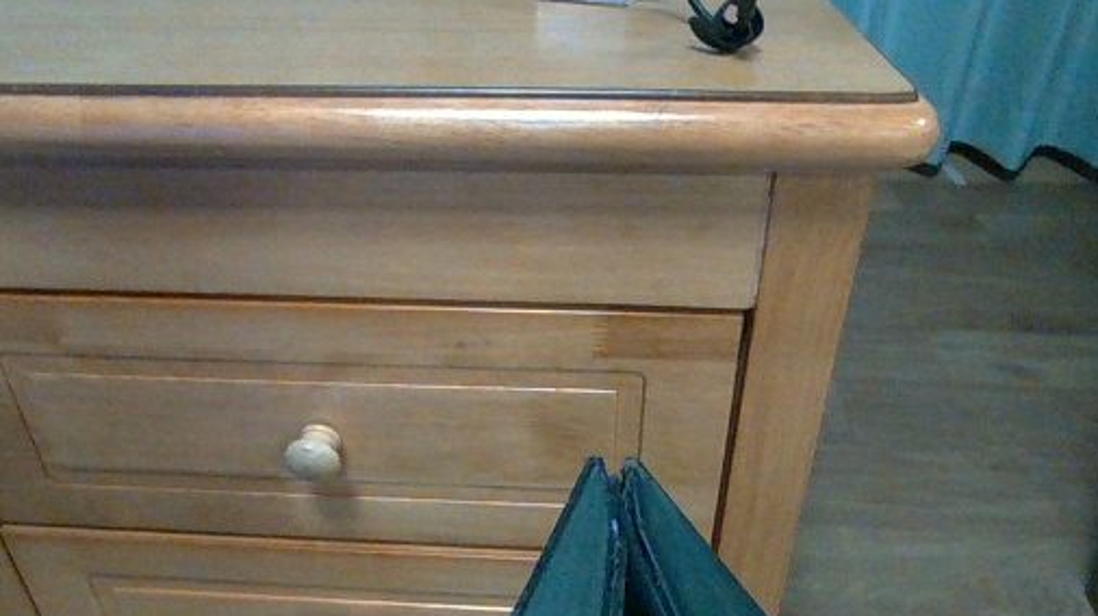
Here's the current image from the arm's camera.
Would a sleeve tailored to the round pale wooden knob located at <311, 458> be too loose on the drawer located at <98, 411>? no
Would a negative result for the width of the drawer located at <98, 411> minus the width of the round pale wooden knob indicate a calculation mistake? yes
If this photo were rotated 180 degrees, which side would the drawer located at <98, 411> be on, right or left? right
